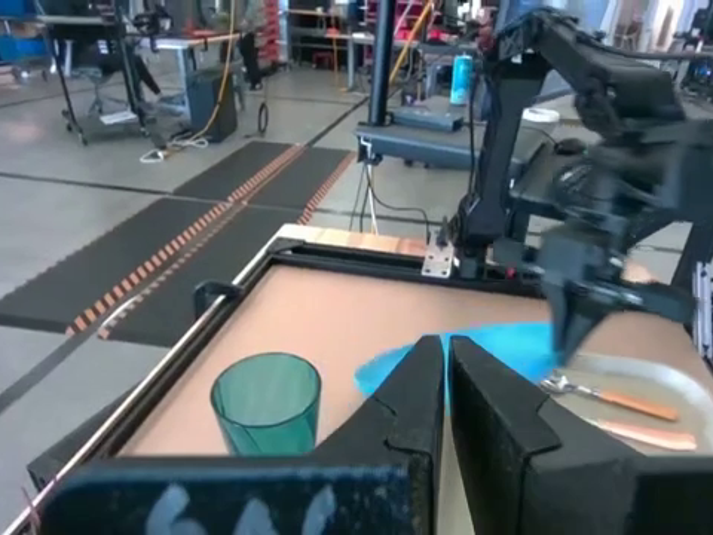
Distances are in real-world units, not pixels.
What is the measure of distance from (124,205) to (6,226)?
2.266ft

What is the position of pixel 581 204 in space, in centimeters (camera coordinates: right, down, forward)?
(20.5, -5.8, 42.2)

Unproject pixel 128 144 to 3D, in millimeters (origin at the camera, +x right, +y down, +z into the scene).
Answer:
(-2198, -1188, 4893)

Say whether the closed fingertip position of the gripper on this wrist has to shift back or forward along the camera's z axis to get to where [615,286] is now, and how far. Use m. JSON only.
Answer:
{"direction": "forward", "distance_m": 0.291}

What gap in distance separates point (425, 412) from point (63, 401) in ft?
7.413

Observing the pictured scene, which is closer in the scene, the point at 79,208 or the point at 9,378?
the point at 9,378

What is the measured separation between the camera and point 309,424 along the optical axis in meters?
0.413

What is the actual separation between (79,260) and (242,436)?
9.760ft

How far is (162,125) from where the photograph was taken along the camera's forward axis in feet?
17.705

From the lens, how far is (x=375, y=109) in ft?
4.381

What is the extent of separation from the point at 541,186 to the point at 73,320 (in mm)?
2247

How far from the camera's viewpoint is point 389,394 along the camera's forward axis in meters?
0.074

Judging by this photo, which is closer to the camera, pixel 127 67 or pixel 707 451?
pixel 707 451

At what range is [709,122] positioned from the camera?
36.2cm

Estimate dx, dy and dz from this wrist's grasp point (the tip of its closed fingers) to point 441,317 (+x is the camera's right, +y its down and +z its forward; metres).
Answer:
(0.125, 0.064, 0.701)

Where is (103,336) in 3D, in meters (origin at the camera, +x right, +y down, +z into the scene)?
(-1.158, 0.319, 2.320)

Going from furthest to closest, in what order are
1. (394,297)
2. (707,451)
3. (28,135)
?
(28,135), (394,297), (707,451)

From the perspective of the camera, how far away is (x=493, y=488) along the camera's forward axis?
69 millimetres

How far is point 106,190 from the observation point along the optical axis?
387.3 centimetres

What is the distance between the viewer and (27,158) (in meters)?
4.467

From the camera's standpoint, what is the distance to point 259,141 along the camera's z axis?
16.623 ft

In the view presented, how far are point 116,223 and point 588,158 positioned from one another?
11.379 ft

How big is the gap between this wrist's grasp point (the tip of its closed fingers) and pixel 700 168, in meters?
0.351

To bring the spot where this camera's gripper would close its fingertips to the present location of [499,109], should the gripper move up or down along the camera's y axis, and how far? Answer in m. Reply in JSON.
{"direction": "up", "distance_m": 0.241}

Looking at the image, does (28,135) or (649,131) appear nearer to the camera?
(649,131)

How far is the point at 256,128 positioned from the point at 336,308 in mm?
5078

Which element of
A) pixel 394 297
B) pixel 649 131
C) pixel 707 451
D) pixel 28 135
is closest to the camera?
pixel 649 131
